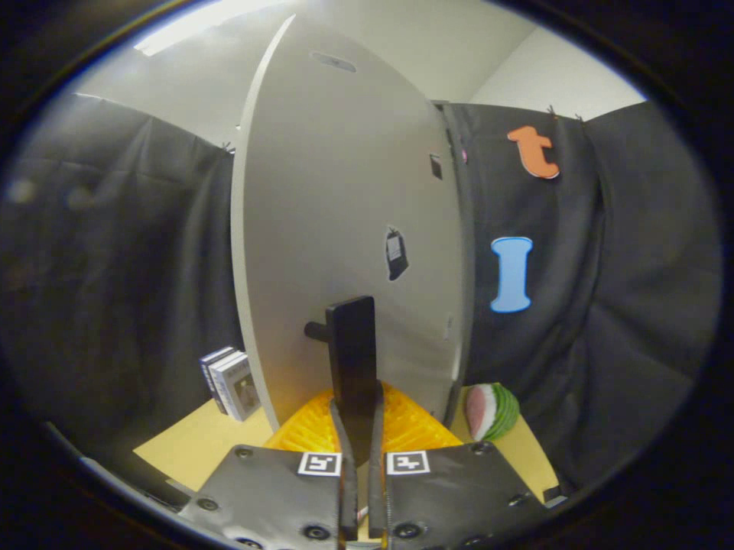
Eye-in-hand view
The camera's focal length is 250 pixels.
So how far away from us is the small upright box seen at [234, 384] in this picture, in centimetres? 60 centimetres
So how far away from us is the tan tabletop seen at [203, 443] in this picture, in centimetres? 45 centimetres
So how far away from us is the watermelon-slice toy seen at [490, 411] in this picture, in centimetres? 54 centimetres
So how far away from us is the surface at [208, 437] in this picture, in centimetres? 48 centimetres
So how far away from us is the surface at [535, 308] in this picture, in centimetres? 74 centimetres
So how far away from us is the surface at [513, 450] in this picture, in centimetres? 42 centimetres
